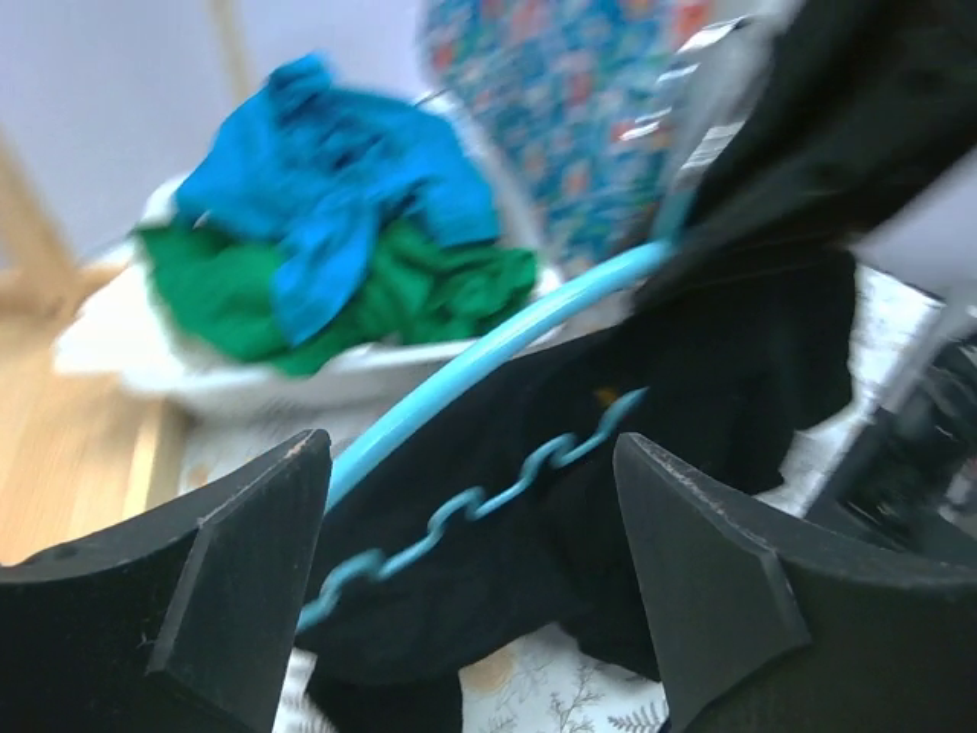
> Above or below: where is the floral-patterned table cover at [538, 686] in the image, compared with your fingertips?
below
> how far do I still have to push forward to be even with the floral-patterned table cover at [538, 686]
1.5cm
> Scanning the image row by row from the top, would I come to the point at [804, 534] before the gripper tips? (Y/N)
N
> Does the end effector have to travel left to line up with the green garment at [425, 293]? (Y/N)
Y
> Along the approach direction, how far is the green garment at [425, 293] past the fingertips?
26.2cm
